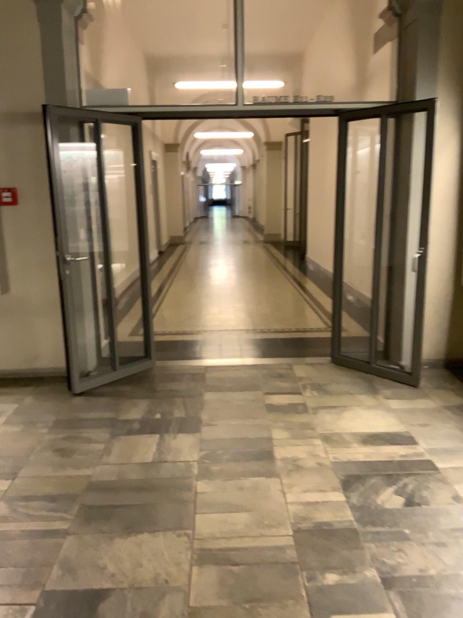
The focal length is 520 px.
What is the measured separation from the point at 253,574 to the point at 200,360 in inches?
103

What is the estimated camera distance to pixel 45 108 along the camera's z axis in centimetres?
372

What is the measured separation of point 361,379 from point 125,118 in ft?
9.13

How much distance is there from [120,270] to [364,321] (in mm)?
2307

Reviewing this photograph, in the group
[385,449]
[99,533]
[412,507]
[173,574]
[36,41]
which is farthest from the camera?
[36,41]

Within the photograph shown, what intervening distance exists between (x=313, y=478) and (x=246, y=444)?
521mm

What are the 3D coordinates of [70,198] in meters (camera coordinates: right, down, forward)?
(-1.21, -0.78, 3.89)

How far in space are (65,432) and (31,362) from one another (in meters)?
1.25

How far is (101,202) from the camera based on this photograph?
4.01 metres

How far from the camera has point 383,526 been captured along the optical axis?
93.0 inches

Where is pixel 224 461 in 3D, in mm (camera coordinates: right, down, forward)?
(-35, 901, 2943)

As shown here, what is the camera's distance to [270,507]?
98.9 inches

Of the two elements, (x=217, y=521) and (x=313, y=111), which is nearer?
(x=217, y=521)

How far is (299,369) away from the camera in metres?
4.38

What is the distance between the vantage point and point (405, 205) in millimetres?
4168

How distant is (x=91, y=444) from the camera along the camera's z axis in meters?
3.16

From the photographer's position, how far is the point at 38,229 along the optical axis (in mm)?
4172

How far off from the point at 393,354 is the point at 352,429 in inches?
53.9

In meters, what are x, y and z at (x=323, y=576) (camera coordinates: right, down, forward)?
(0.37, 1.09, 2.06)

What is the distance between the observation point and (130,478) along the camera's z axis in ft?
9.13

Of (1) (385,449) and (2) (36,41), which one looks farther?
(2) (36,41)

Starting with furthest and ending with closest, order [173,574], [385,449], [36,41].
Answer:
[36,41]
[385,449]
[173,574]

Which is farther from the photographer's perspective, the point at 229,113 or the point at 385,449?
the point at 229,113
